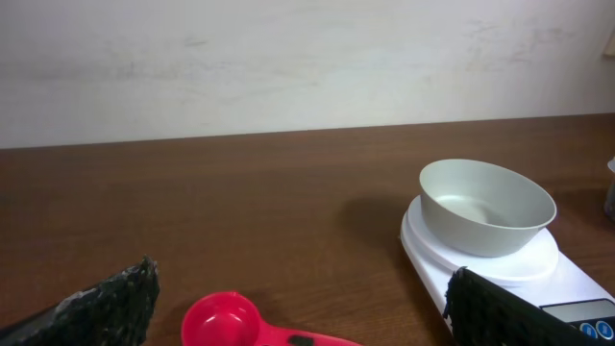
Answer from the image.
the red scoop near (223, 321) axial distance ahead of gripper	4 in
forward reach from the gripper tips to the white bowl near (487, 208)	9 in
sideways and up-down gripper shift to the red scoop near (223, 321)	left: 3 in / down: 6 in
the scale near (534, 273) left/right of gripper	right
the white bowl near (487, 208) sideways distance from gripper	right: 8 in
